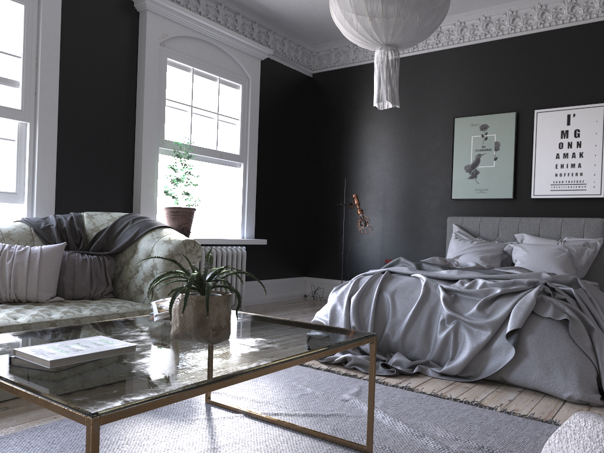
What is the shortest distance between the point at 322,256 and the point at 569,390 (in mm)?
4991

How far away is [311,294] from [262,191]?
1859 millimetres

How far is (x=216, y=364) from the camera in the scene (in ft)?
5.78

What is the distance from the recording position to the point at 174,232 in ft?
14.0

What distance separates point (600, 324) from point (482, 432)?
5.46 feet

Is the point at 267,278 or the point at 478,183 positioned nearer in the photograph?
the point at 478,183

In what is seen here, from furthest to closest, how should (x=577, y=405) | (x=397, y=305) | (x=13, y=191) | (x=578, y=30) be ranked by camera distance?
1. (x=578, y=30)
2. (x=13, y=191)
3. (x=397, y=305)
4. (x=577, y=405)

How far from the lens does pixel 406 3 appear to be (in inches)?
121

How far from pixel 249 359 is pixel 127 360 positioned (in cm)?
41

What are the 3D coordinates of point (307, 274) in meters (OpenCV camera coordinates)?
(0.09, 0.59, 8.22)

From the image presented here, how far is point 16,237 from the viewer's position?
4.01 meters

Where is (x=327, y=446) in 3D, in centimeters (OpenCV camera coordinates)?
(12, 100, 249)

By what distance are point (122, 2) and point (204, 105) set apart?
1.40 metres

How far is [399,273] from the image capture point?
4701mm

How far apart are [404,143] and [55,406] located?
21.4ft

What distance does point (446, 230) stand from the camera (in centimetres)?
677

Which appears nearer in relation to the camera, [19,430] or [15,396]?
[19,430]

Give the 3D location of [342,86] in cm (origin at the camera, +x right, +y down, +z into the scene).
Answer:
(62, -227, 788)

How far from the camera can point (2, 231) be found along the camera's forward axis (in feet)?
13.1

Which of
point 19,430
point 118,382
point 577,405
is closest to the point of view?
point 118,382

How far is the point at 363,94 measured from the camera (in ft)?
25.2

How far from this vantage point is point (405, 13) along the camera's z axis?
3.12 meters

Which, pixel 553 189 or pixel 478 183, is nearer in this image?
pixel 553 189
